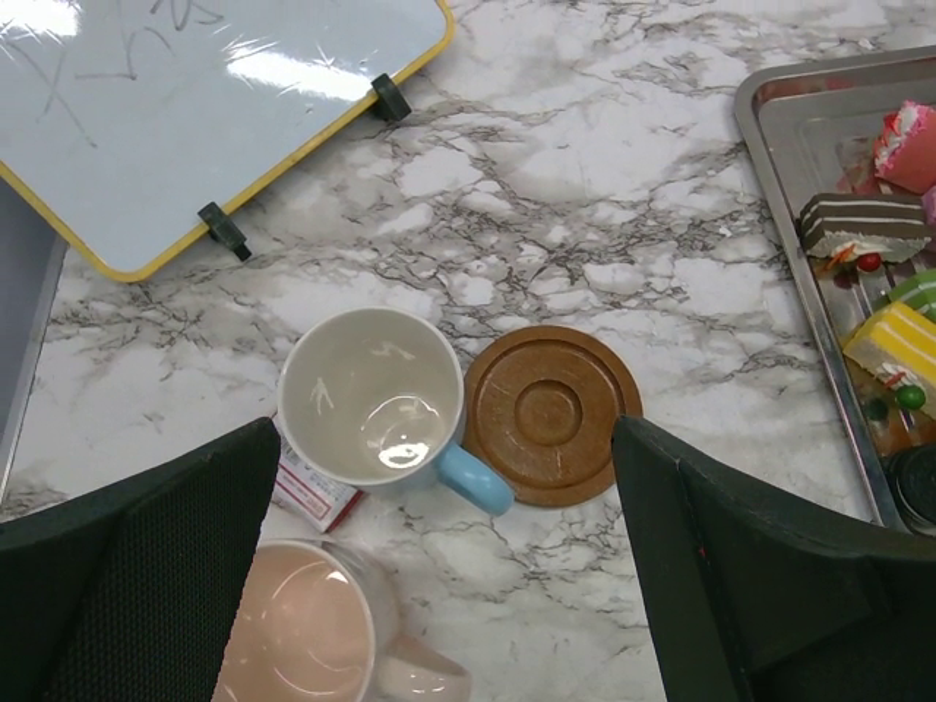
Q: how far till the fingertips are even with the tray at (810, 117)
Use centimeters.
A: Roughly 31.0 centimeters.
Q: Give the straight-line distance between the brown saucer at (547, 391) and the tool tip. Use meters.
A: The brown saucer at (547, 391) is 0.204 meters away.
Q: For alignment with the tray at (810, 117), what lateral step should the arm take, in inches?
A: Estimate: 9.9 inches to the right.
